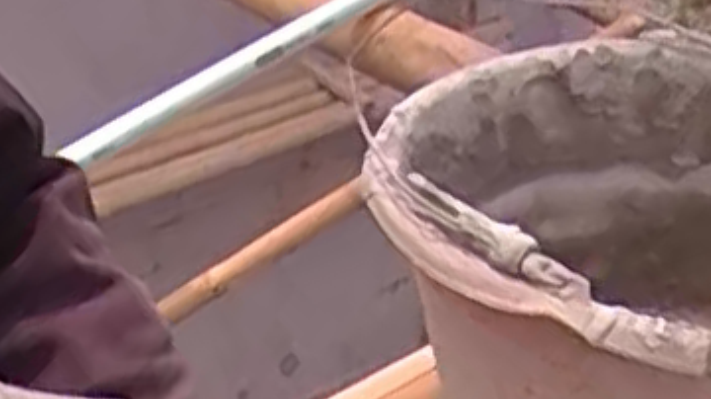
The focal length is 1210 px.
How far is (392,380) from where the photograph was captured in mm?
715

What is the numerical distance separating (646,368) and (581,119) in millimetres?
239

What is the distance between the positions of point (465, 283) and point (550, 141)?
0.699 ft

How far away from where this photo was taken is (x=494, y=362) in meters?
0.556

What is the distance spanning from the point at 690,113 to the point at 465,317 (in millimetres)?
217

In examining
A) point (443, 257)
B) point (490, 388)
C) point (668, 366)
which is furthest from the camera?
point (490, 388)

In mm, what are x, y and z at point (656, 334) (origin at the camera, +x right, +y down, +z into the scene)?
(118, 53, 468)

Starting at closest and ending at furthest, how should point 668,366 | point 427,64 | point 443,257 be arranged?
point 668,366 → point 443,257 → point 427,64

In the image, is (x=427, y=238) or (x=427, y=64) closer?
(x=427, y=238)

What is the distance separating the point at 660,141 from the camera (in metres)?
0.701

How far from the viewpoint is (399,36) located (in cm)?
138.3

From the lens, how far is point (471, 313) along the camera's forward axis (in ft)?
1.800

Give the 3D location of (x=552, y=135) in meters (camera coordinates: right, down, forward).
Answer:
(0.114, -0.037, 0.698)

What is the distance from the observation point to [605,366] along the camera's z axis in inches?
19.28

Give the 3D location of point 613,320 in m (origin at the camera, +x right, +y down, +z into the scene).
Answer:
(0.103, 0.048, 0.476)

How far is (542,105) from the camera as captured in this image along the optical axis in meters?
0.694

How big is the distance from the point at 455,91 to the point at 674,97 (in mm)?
135

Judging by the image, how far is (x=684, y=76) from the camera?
2.259 feet

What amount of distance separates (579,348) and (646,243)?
9.65 inches

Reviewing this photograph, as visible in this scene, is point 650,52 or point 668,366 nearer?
point 668,366

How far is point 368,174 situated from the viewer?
0.573 meters

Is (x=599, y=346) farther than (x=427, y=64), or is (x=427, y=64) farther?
(x=427, y=64)
